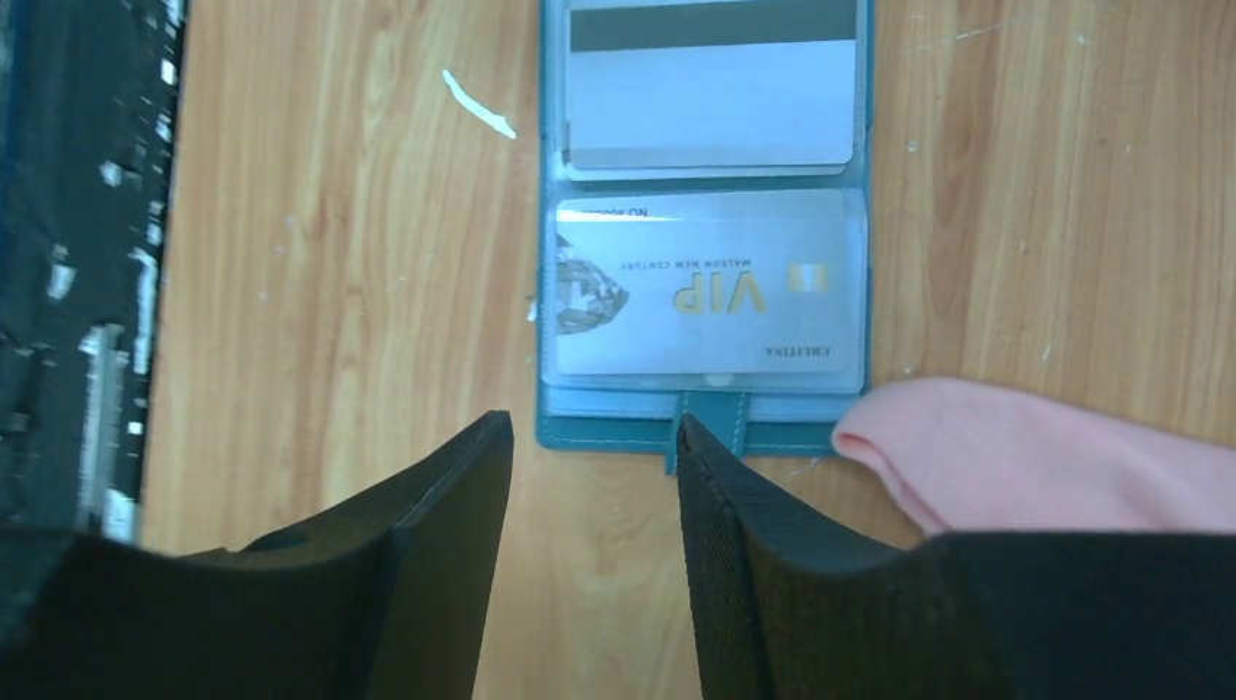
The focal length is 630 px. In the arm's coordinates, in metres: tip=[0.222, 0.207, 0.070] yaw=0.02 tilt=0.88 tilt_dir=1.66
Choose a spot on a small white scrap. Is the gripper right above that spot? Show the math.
Small white scrap: at (496, 120)
Spot straight below the gripper: (605, 410)
Error right in the image ~ -0.037 m
Error up in the image ~ 0.095 m
Image right, in the arm's axes = (cos(yaw), sin(yaw)) = (cos(0.02), sin(0.02)) = (1.000, 0.020)
Image up, in the arm's axes = (-sin(yaw), cos(yaw)) = (-0.020, 1.000)
Move = error right * image right + error up * image up = -0.037 * (1.000, 0.020) + 0.095 * (-0.020, 1.000) = (-0.039, 0.094) m
Target = tip + move = (0.222, 0.207) + (-0.039, 0.094) = (0.183, 0.301) m
Length of the move = sqrt((-0.039)**2 + 0.094**2) = 0.102 m
Lined up (within 0.02 m)? 0.102 >= 0.02, so no
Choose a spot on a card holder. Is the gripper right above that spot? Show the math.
Card holder: at (706, 295)
Spot straight below the gripper: (605, 410)
Error right in the image ~ 0.031 m
Error up in the image ~ 0.034 m
Image right, in the arm's axes = (cos(yaw), sin(yaw)) = (cos(0.02), sin(0.02)) = (1.000, 0.020)
Image up, in the arm's axes = (-sin(yaw), cos(yaw)) = (-0.020, 1.000)
Move = error right * image right + error up * image up = 0.031 * (1.000, 0.020) + 0.034 * (-0.020, 1.000) = (0.030, 0.035) m
Target = tip + move = (0.222, 0.207) + (0.030, 0.035) = (0.252, 0.242) m
Length of the move = sqrt(0.030**2 + 0.035**2) = 0.046 m
Lined up (within 0.02 m)? 0.046 >= 0.02, so no
